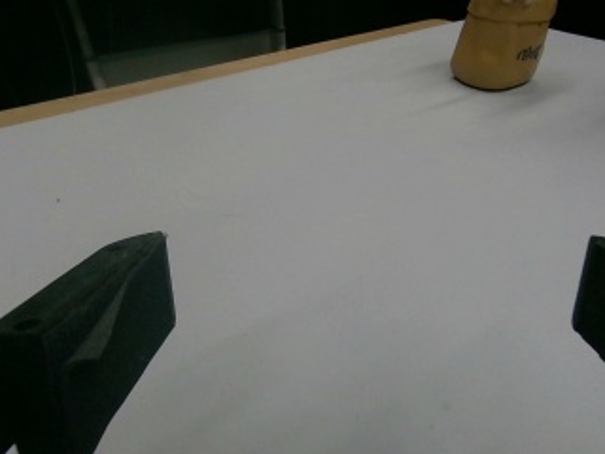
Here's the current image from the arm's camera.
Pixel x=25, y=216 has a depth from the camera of 24cm.
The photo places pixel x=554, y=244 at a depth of 21cm.
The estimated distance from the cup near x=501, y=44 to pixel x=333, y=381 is 33cm.
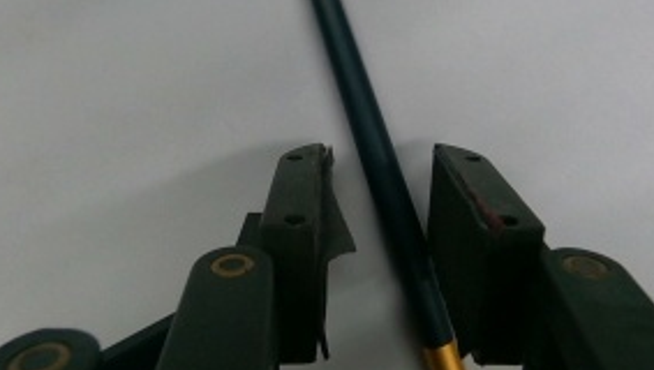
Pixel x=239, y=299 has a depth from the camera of 6cm.
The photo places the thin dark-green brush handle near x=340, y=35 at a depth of 11cm.
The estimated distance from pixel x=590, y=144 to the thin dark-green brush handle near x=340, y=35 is 6cm.
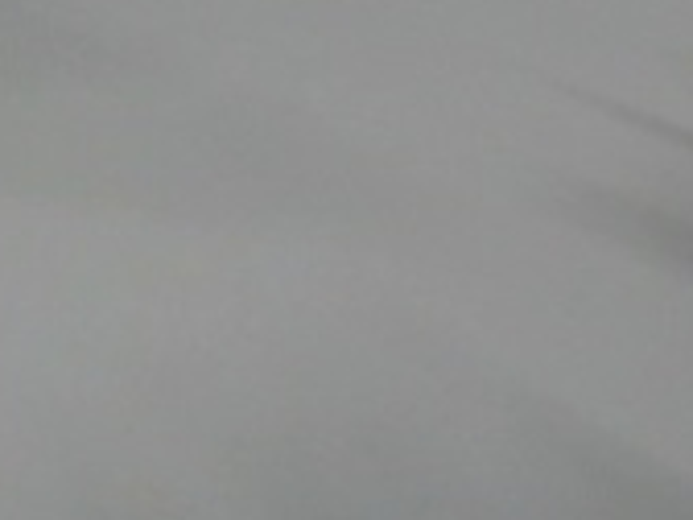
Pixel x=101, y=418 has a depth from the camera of 18cm.
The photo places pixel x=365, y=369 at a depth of 19cm.
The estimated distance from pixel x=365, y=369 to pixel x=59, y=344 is 7cm.
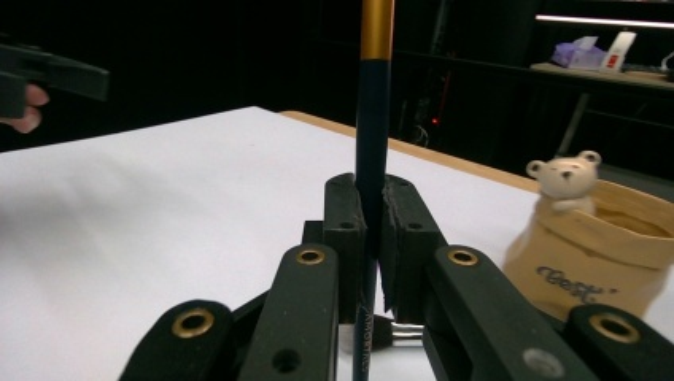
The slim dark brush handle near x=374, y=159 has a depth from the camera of 8cm.
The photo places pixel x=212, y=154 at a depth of 44cm.
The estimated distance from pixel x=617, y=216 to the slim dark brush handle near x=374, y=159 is 24cm.
